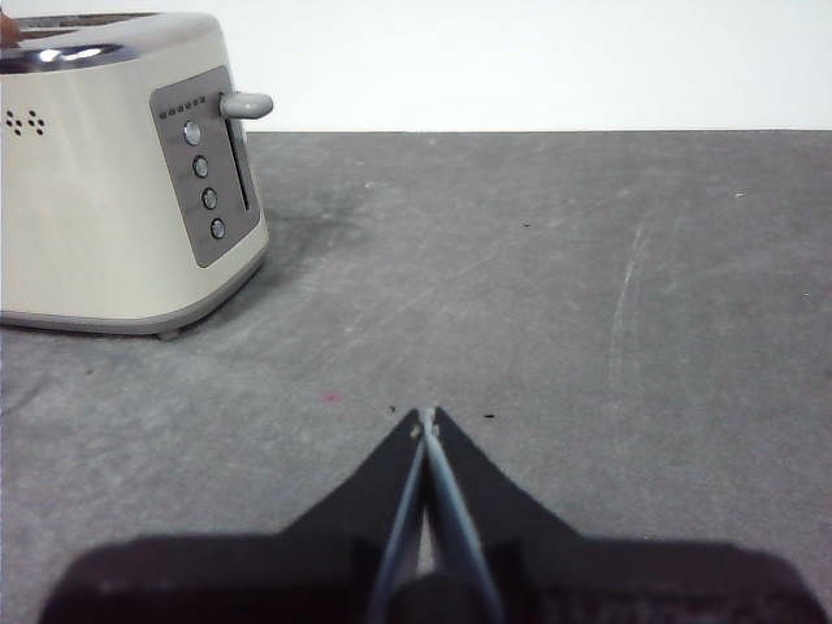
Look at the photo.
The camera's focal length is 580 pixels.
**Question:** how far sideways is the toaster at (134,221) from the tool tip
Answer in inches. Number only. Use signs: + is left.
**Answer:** 6.6

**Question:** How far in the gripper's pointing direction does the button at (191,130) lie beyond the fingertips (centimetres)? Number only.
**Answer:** 26.4

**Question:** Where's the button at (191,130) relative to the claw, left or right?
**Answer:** left

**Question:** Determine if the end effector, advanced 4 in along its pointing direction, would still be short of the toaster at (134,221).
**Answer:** yes

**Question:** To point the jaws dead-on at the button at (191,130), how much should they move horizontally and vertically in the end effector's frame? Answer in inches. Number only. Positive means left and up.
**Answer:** (5.5, 1.8)

